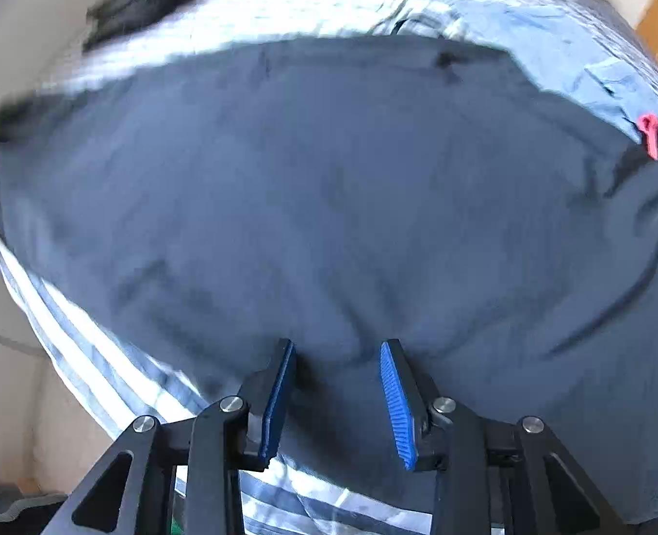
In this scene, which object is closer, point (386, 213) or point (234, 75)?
point (386, 213)

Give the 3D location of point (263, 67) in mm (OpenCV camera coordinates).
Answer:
(-50, -150, 182)

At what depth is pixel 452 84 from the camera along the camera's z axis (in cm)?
16.2

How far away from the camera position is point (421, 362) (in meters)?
0.12

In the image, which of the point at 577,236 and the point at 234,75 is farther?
the point at 234,75

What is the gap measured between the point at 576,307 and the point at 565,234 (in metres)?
0.04

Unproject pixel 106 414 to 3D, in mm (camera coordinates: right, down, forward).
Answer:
(-127, 83, 118)

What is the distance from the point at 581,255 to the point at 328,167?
0.15m

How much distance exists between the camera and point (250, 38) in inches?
7.96

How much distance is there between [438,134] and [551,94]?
0.13 m

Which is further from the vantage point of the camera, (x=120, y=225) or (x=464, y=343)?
(x=120, y=225)

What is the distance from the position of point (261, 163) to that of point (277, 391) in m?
0.12

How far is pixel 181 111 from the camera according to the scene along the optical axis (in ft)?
0.58

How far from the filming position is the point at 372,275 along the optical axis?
5.16 inches

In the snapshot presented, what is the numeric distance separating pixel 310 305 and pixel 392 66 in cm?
17.2

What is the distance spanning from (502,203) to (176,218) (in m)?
0.18

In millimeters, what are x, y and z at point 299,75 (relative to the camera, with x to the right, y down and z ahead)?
(-21, -133, 175)

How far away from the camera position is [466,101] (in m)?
0.16

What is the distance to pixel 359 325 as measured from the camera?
125mm

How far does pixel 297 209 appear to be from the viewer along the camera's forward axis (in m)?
0.14

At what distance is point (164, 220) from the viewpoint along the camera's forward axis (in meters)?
0.15
